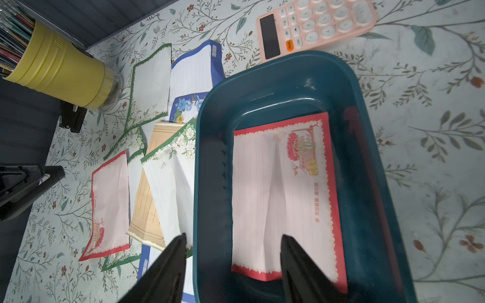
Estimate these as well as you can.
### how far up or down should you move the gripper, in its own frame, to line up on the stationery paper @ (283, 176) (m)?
0.033 m down.

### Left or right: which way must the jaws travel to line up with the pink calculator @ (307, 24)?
Right.

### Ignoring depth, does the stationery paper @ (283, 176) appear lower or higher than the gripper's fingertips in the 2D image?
Higher.

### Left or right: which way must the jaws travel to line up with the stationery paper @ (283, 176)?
Right.

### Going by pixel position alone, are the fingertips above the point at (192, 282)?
Yes.

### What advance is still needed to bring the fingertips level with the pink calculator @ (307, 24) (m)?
0.214 m.

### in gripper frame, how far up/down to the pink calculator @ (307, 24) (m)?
0.126 m up.

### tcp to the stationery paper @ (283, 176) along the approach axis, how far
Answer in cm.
11.0 cm.

